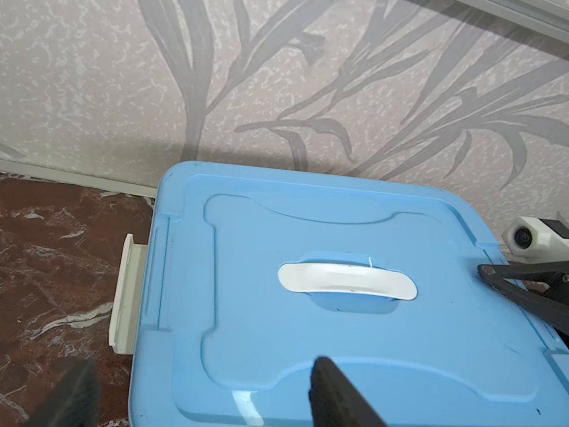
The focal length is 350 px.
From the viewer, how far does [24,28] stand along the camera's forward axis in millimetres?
338

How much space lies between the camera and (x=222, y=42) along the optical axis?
0.41m

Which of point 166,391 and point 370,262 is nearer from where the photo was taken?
point 166,391

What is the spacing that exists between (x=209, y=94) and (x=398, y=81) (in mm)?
261

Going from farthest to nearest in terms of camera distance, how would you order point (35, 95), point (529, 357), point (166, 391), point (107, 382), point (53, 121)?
point (53, 121) > point (35, 95) > point (107, 382) > point (529, 357) > point (166, 391)

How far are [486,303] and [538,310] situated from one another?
1.30 inches

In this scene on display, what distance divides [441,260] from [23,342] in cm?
43.2

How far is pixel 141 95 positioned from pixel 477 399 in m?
0.44

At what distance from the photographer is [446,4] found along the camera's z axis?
453mm

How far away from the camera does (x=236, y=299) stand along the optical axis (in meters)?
0.28

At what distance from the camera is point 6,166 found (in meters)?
0.44

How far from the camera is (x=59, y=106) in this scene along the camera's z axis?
420 mm

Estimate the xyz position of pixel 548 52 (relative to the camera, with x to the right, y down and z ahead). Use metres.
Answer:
(0.337, -0.203, 0.540)

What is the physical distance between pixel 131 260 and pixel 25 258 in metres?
0.20

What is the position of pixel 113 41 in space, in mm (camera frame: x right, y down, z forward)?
(-205, -194, 378)

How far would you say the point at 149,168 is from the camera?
53.9cm

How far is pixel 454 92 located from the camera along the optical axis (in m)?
0.56

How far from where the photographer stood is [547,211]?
829 millimetres

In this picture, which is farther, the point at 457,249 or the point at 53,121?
the point at 53,121

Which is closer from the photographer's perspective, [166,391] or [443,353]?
[166,391]

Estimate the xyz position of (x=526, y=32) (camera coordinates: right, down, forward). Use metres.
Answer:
(0.297, -0.218, 0.509)

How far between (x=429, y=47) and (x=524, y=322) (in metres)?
0.31

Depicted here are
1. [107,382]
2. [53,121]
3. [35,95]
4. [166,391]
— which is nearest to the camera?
[166,391]
